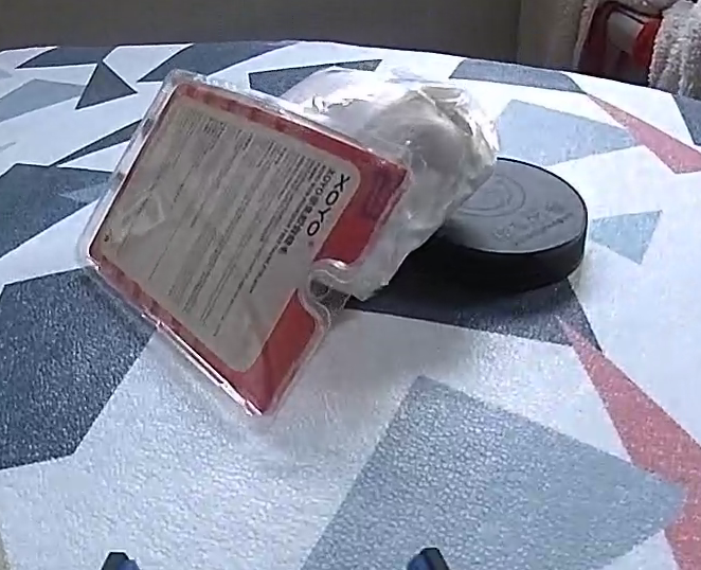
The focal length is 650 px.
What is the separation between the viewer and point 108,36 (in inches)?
44.32

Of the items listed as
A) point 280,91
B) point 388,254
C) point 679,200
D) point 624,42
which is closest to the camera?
point 388,254

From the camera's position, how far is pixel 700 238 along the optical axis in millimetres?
318

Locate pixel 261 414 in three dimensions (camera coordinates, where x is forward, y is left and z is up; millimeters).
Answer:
(229, 32, -46)

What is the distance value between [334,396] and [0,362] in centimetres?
15.1

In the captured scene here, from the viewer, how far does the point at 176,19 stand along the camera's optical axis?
1139 millimetres

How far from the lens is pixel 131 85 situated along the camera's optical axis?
531 mm

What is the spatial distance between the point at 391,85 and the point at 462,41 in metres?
1.099

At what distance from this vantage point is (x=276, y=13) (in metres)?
1.170

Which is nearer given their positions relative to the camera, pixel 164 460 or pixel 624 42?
pixel 164 460

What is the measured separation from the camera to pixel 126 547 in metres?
0.186

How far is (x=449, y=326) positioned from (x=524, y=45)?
3.649 feet

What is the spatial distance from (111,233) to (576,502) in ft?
0.773

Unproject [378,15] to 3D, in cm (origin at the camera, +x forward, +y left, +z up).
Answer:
(120.7, -6.5, 53.2)

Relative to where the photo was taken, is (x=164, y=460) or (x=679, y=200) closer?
(x=164, y=460)

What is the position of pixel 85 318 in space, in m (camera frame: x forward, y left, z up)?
(0.279, 0.120, -0.012)

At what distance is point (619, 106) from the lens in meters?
0.462

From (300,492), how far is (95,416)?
88 mm

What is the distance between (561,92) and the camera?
48.0 cm

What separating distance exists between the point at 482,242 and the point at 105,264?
0.173 meters

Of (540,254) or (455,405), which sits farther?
(540,254)

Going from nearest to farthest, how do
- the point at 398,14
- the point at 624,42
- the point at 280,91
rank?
the point at 280,91 < the point at 624,42 < the point at 398,14

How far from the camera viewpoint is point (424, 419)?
0.741 ft
